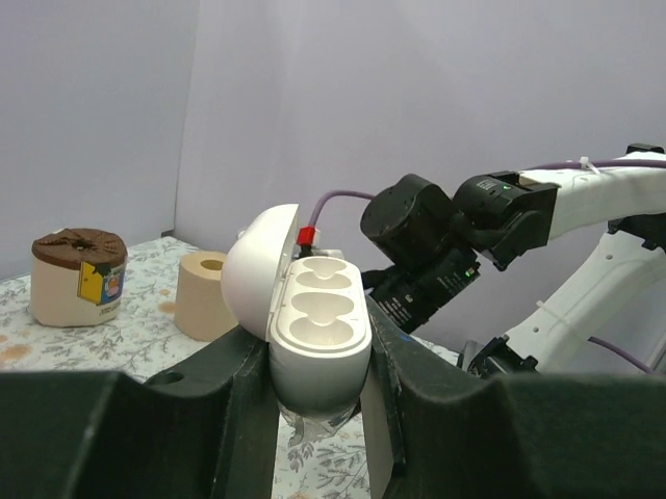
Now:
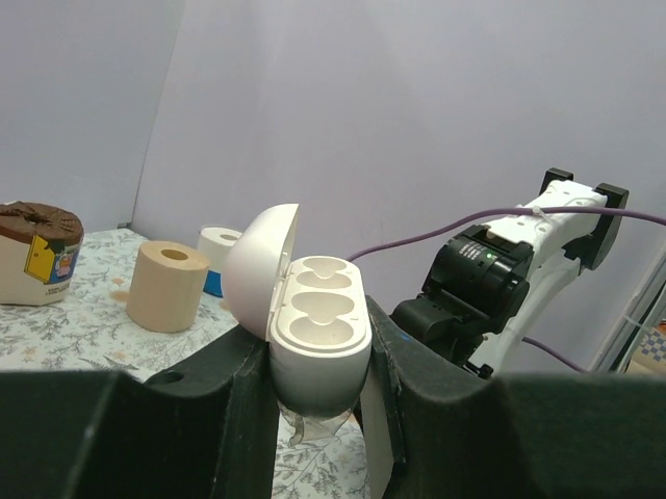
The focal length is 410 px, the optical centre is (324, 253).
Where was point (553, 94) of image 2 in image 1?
[599, 50]
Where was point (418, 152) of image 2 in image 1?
[452, 131]
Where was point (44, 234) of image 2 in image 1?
[90, 259]
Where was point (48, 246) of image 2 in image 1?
[95, 271]
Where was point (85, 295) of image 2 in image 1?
[136, 310]
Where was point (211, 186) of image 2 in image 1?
[245, 187]
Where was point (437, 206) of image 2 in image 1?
hidden
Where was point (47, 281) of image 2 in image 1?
[99, 302]
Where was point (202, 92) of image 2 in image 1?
[226, 93]
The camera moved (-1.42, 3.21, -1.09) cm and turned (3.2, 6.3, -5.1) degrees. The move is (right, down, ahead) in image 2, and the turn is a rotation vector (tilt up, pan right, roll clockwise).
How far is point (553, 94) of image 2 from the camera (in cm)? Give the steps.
Match in image 1: (599, 50)
Lens distortion: small
Without the rotation = (599, 50) rotated by (-3.2, -6.3, 5.1) degrees = (547, 111)
Parallax in y = 111 − 94 = 17 px
Pixels from centre = 111 − 253 = -142 px
Depth = (focal length × move down − pixels from centre × move ahead) ÷ parallax = (410 × 3.21 − (-142) × (-1.09)) ÷ 17 = (1316.1 − 154.78) ÷ 17 = 1161.32 ÷ 17 = 68.3 cm
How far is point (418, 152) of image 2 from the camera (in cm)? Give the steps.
Match in image 1: (452, 131)
Lens distortion: small
Without the rotation = (452, 131) rotated by (-3.2, -6.3, 5.1) degrees = (411, 168)
Parallax in y = 168 − 152 = 16 px
Pixels from centre = 168 − 253 = -85 px
Depth = (focal length × move down − pixels from centre × move ahead) ÷ parallax = (410 × 3.21 − (-85) × (-1.09)) ÷ 16 = (1316.1 − 92.65) ÷ 16 = 1223.45 ÷ 16 = 76.5 cm
